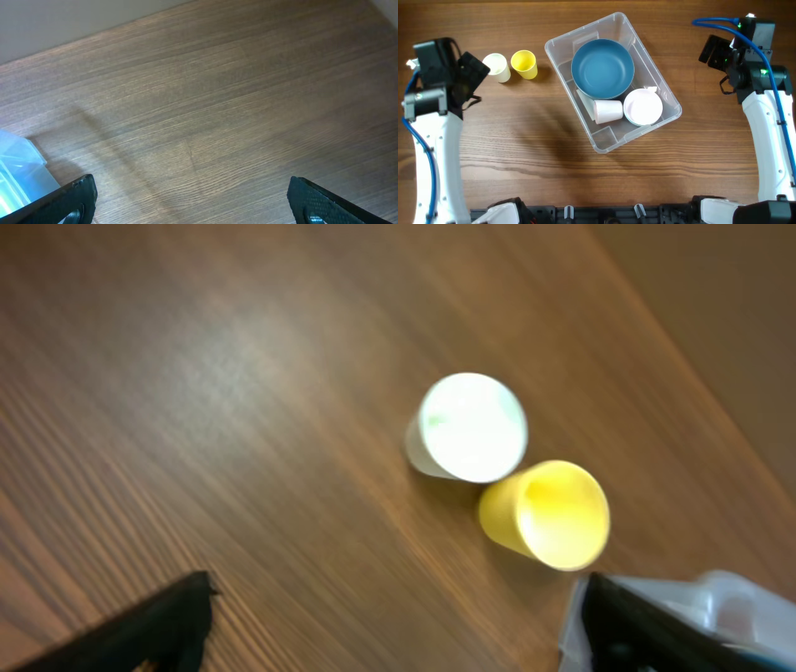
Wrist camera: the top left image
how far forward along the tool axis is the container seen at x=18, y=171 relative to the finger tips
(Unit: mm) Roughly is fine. 142
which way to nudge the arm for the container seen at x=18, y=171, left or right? left
